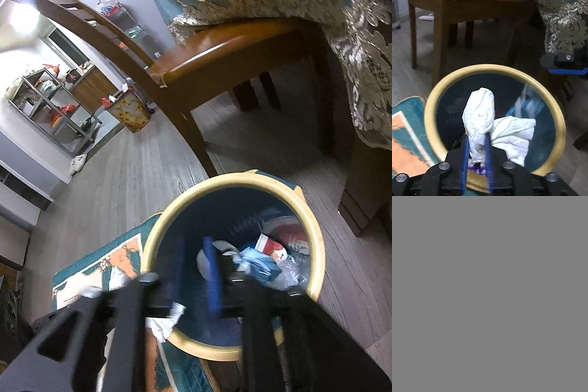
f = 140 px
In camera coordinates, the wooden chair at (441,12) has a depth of 27cm.
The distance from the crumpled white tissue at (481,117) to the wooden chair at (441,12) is 29cm.
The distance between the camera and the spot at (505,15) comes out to 40cm.
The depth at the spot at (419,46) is 81cm.
